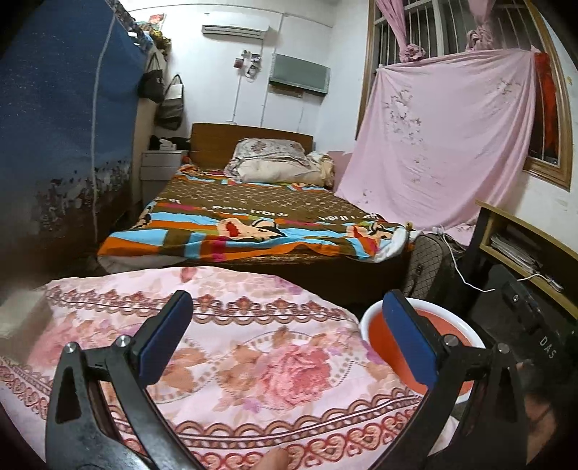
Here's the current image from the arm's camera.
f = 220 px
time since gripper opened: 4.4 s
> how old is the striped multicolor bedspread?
Can't tell its age from a photo.
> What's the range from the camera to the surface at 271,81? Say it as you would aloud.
Two hundred fifteen centimetres
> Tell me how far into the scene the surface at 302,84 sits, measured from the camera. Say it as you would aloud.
Two hundred twenty centimetres
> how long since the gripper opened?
4.4 s
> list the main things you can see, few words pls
bed, floral cloth, tub, curtain, bags, wall AC
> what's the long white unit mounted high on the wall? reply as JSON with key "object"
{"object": "air conditioner"}
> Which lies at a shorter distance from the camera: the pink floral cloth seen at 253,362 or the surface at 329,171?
The pink floral cloth seen at 253,362
